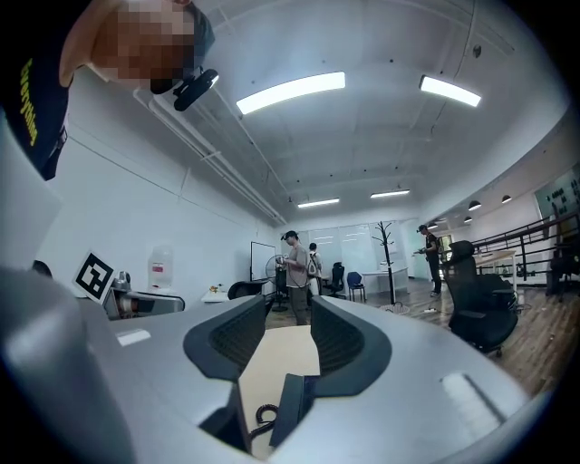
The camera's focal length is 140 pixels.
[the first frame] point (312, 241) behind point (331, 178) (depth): 0.8 meters
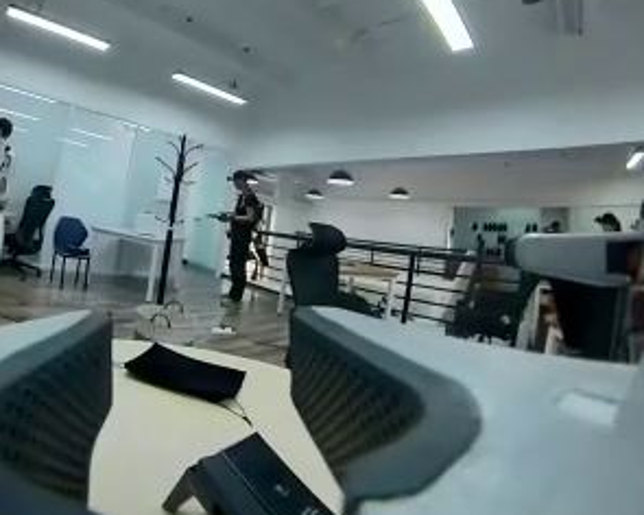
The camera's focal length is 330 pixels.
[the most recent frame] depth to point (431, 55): 4.1 meters
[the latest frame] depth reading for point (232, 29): 3.5 meters
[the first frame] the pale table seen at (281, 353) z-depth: 0.5 meters
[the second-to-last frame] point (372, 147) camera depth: 2.7 meters
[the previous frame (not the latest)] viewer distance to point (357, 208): 4.5 meters
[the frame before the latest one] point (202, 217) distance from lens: 2.1 meters
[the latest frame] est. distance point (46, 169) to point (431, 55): 5.4 meters
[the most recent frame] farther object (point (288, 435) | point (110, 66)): Point (110, 66)
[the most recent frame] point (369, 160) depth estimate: 4.5 meters
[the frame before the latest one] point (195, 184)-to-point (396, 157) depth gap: 0.9 meters
